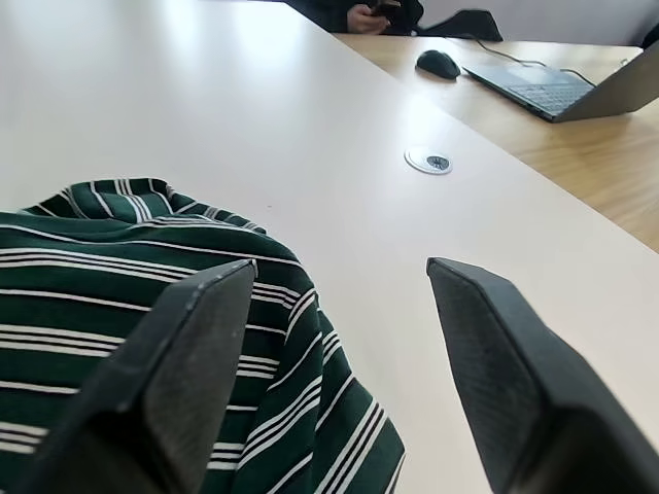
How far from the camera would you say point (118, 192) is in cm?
22.6

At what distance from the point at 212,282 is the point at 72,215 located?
199 millimetres

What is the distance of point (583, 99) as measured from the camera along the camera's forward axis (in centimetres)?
50.7

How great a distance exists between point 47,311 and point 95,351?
0.110 feet

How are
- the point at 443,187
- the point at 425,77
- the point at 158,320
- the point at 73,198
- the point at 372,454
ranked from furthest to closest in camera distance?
1. the point at 425,77
2. the point at 443,187
3. the point at 73,198
4. the point at 372,454
5. the point at 158,320

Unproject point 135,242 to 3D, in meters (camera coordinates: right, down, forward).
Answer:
(-0.119, -0.011, 0.188)

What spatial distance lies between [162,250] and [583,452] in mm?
203

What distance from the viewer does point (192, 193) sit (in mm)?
268

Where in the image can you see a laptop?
(561, 89)

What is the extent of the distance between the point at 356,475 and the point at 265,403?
5.4 cm

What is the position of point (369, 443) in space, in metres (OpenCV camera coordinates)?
(0.017, 0.089, 0.153)

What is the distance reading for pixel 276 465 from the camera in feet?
0.460

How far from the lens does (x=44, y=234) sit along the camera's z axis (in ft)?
0.605

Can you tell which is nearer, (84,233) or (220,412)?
(220,412)

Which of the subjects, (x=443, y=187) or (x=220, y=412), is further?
(x=443, y=187)

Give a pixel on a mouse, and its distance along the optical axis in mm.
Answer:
[437,65], 611 mm

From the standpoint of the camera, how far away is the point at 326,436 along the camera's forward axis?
0.498 feet

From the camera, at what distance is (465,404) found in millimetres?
77

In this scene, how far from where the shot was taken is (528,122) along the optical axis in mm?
523
